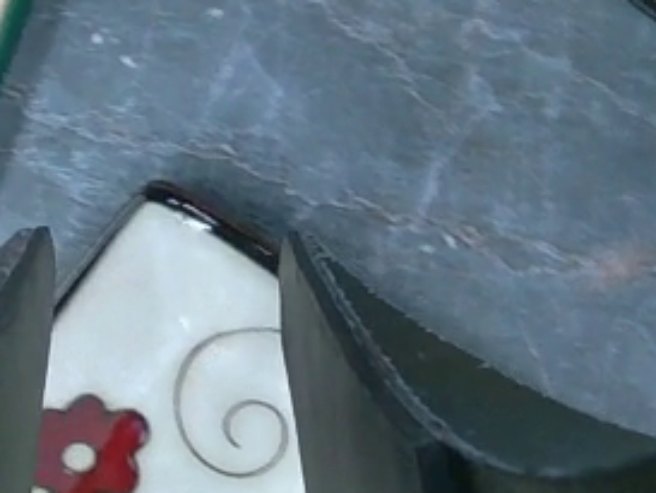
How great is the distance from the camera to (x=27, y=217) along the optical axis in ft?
0.88

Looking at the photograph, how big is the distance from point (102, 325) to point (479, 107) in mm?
126

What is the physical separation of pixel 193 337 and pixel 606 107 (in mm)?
139

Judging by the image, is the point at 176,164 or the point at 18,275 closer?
the point at 18,275

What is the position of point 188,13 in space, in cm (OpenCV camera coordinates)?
(-4.0, -6.7, 26.2)

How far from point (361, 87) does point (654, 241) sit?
0.10 m

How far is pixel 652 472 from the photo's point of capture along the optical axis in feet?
0.15

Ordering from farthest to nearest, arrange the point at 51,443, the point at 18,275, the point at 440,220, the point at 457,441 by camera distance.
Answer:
the point at 440,220
the point at 51,443
the point at 18,275
the point at 457,441

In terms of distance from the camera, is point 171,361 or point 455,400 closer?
point 455,400

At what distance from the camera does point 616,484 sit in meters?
0.05

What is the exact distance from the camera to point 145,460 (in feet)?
0.91

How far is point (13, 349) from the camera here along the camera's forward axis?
0.11 metres

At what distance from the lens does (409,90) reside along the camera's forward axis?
27.9 cm

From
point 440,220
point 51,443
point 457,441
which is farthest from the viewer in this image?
point 440,220

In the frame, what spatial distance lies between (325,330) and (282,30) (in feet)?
0.57

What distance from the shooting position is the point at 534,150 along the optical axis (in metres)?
0.29

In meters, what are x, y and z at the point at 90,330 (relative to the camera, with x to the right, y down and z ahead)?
(-0.066, 0.024, 0.261)

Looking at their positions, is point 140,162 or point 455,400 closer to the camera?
point 455,400

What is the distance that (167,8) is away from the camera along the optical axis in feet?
0.86

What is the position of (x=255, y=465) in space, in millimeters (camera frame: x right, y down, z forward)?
(-22, 63, 284)

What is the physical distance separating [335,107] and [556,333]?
3.81 inches

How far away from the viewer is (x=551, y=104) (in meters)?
0.29

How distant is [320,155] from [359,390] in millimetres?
191
